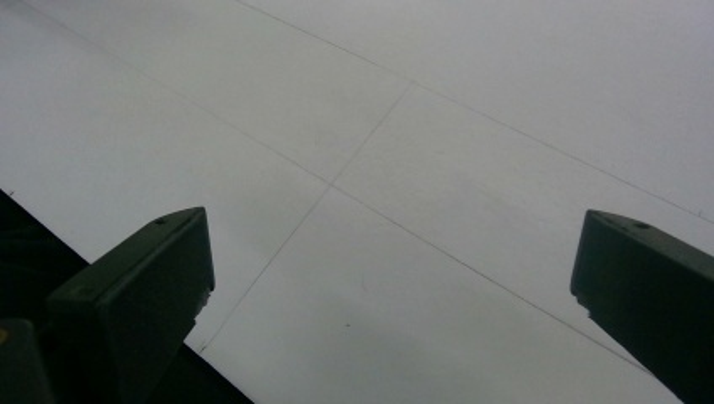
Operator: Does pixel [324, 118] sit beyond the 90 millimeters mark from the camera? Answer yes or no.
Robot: yes
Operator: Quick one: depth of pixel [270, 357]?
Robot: 17.3 centimeters
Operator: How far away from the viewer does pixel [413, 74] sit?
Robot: 24.4 centimeters
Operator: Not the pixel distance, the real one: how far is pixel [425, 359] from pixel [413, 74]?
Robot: 17.4 centimeters
